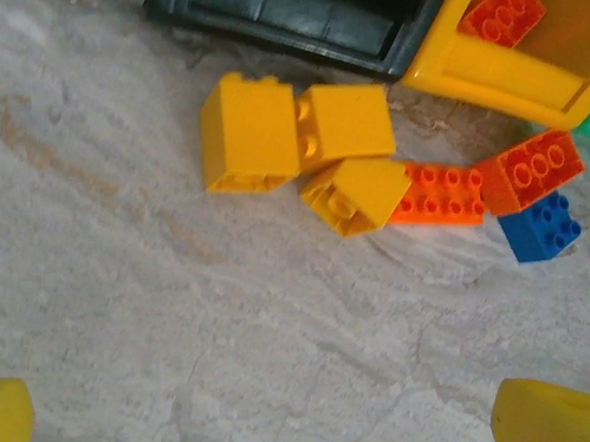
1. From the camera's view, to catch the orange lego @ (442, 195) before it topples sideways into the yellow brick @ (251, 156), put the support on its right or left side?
left
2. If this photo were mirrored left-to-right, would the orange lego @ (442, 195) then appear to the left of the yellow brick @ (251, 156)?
yes
